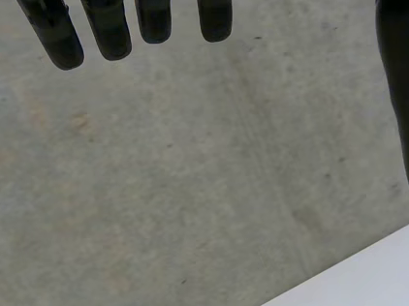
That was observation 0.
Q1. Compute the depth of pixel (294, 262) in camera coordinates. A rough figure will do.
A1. 0.66m

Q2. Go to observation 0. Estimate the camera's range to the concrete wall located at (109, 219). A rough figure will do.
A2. 0.62m

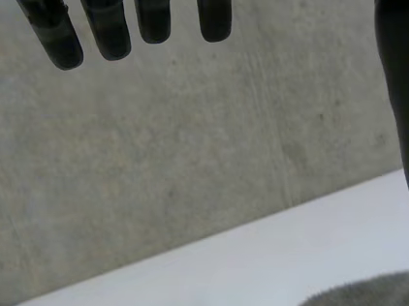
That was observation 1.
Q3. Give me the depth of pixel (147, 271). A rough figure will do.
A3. 0.64m

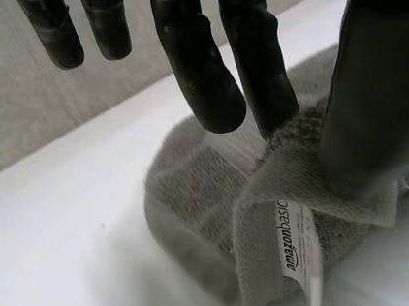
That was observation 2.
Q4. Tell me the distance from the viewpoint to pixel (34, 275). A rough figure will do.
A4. 0.29m

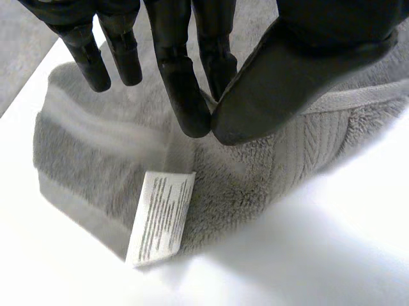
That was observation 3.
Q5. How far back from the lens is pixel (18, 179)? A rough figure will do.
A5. 0.36m

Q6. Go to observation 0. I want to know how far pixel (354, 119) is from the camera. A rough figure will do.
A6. 0.68m

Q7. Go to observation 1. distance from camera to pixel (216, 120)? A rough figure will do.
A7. 0.68m

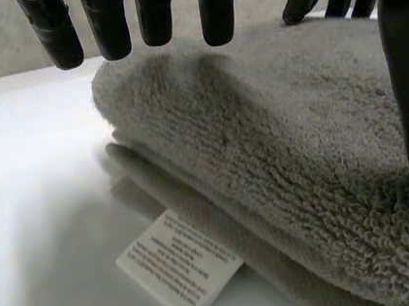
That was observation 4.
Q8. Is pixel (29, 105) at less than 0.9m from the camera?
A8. yep

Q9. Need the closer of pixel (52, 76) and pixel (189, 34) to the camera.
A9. pixel (52, 76)

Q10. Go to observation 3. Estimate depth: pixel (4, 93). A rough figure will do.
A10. 0.52m

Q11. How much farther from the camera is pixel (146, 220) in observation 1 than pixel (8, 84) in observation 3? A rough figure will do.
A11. 0.16m

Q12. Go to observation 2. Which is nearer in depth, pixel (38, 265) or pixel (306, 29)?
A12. pixel (38, 265)

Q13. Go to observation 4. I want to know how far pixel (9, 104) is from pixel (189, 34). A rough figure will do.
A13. 0.41m

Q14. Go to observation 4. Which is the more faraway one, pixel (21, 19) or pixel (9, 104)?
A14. pixel (21, 19)

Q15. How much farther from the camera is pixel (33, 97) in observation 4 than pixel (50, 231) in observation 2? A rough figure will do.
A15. 0.09m

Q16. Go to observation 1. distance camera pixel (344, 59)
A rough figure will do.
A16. 0.69m

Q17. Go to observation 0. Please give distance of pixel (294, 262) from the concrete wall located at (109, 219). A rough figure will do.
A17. 0.33m

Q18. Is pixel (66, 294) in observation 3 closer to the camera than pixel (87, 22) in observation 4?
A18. yep

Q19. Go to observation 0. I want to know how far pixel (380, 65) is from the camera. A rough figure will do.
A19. 0.69m

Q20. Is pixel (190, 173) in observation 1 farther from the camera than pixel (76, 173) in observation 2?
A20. yep

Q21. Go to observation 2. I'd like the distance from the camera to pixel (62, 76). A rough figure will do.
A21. 0.64m

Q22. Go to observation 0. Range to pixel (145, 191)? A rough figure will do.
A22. 0.63m

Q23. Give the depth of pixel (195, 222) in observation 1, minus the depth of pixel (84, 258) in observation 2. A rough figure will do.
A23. 0.42m

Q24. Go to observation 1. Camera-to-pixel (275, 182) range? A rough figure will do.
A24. 0.71m

